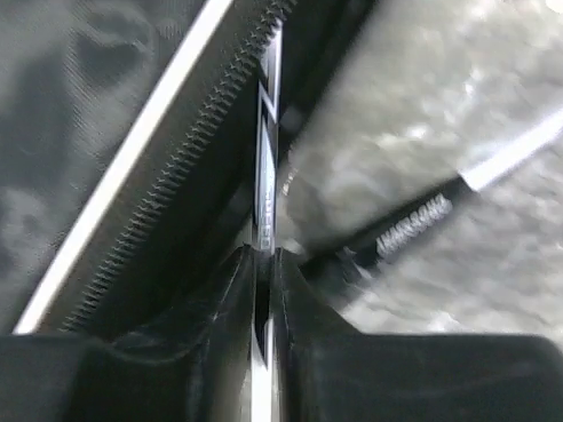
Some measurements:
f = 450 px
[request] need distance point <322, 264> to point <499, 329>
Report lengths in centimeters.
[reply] 7.3 centimeters
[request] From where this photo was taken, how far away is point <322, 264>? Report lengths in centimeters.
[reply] Roughly 17.4 centimeters.
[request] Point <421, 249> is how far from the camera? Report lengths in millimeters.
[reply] It's roughly 171 millimeters from the lens.
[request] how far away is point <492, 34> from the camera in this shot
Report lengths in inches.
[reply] 5.6 inches, roughly.
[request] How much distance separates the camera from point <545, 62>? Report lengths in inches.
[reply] Roughly 5.6 inches from the viewpoint.
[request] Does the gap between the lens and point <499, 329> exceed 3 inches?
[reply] yes
